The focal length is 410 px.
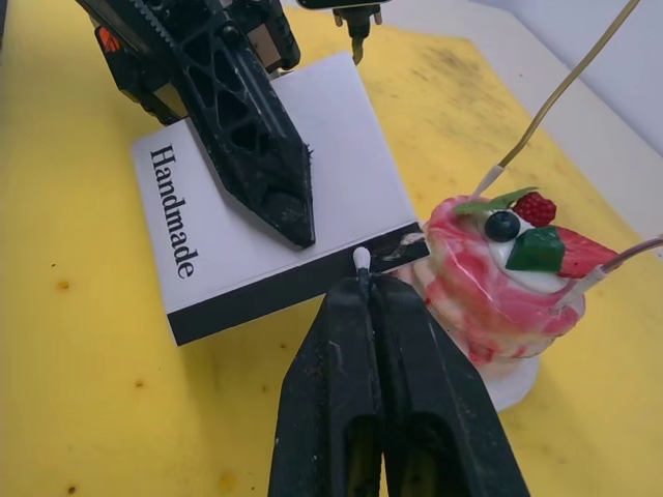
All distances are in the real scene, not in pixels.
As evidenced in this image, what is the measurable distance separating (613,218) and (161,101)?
41.9 centimetres

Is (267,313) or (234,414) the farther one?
(234,414)

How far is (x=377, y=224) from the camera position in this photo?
4.65 inches

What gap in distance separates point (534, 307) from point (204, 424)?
0.145 m

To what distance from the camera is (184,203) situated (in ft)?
0.420

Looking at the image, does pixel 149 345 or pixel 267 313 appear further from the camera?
pixel 149 345

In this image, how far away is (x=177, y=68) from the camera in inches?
4.91

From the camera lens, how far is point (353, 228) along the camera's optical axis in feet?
0.389

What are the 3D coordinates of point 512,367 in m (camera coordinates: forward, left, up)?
(0.202, -0.091, -0.060)

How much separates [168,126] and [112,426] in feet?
0.368

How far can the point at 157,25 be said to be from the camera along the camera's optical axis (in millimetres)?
122

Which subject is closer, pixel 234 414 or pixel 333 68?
pixel 333 68

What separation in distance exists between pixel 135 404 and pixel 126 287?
0.178ft

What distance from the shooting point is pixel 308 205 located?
0.118 metres

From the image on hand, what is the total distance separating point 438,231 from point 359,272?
0.337 ft

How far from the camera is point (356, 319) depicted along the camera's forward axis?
75 millimetres

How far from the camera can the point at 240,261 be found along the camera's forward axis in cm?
12.1

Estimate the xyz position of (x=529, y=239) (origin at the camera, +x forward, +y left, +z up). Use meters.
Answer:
(0.170, -0.084, 0.003)

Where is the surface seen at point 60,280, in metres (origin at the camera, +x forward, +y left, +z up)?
(0.180, 0.120, -0.015)

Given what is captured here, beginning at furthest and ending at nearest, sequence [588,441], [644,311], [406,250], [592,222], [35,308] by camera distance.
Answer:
[592,222] → [644,311] → [588,441] → [35,308] → [406,250]

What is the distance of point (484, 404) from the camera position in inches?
2.45

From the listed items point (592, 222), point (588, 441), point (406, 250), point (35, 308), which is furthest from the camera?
point (592, 222)
